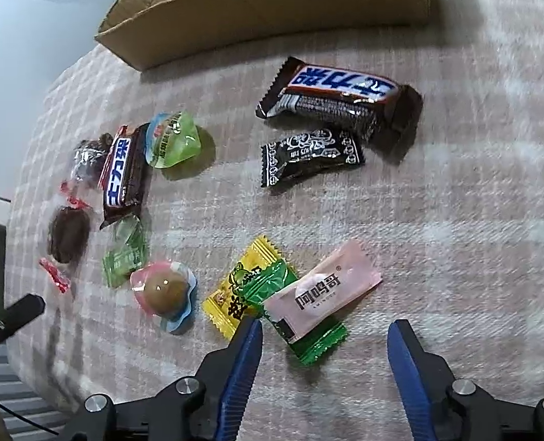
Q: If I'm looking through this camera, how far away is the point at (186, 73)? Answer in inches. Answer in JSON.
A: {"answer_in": 8.9}
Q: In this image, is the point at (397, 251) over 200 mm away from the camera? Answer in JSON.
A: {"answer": false}
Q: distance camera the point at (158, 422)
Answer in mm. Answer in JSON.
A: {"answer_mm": 62}
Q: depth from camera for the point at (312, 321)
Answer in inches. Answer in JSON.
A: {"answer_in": 5.0}
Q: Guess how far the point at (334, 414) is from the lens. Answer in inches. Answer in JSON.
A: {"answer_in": 4.8}
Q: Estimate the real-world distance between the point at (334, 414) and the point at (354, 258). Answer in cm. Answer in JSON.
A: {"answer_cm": 7.2}
